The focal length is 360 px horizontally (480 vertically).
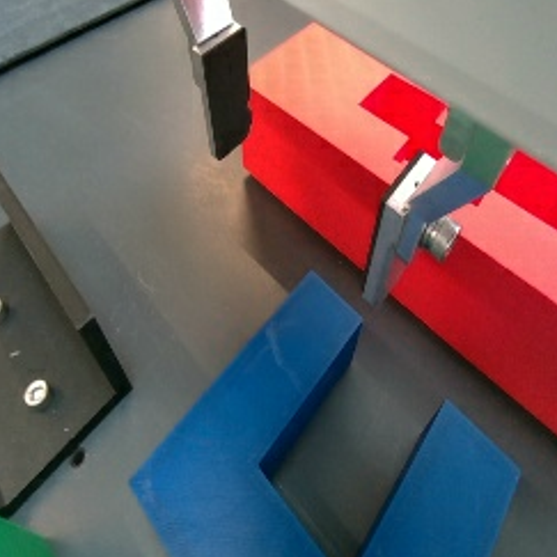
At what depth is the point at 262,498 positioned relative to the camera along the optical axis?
12.2 cm

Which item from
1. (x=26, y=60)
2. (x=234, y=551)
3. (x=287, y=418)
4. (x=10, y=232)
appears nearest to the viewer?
(x=234, y=551)

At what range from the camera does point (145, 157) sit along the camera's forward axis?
252 mm

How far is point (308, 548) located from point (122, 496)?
0.272 ft

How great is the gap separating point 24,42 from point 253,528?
0.354 meters

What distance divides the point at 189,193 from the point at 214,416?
13.3 cm

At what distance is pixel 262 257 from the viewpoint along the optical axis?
0.210 metres

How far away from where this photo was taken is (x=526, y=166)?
6.98 inches

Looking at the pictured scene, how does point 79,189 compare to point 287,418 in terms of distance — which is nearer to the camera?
point 287,418

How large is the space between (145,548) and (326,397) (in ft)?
0.295

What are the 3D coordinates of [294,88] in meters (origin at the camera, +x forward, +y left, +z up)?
(0.196, -0.009, 0.079)

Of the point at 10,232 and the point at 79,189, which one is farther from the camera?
the point at 79,189

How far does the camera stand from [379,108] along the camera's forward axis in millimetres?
212

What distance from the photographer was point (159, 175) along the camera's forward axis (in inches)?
9.55

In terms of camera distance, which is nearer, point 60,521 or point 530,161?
point 60,521

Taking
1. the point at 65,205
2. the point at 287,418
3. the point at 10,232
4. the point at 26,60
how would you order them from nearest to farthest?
the point at 287,418, the point at 10,232, the point at 65,205, the point at 26,60

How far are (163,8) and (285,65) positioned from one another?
0.736 feet

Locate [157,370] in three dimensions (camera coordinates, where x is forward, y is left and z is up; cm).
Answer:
(17.6, 6.0, -3.4)

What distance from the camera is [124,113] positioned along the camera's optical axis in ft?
0.905

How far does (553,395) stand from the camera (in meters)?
0.150

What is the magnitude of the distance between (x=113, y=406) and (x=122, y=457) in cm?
1.9

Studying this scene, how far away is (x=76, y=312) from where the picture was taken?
134mm

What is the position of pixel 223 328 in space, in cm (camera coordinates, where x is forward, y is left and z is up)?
(18.8, 2.9, -2.0)
